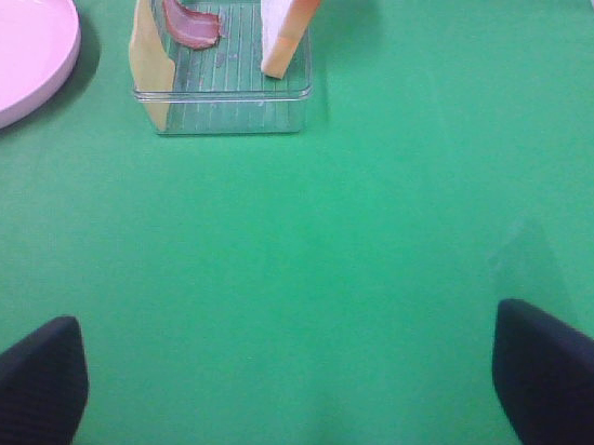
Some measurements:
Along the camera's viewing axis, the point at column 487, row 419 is 12.5 inches out.
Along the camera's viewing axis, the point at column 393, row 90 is 18.2 inches out.
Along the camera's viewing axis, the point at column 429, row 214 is 15.5 inches out.
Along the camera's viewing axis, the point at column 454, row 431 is 12.4 inches out.
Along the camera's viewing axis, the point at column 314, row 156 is 16.6 inches out.
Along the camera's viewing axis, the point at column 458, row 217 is 15.4 inches out.
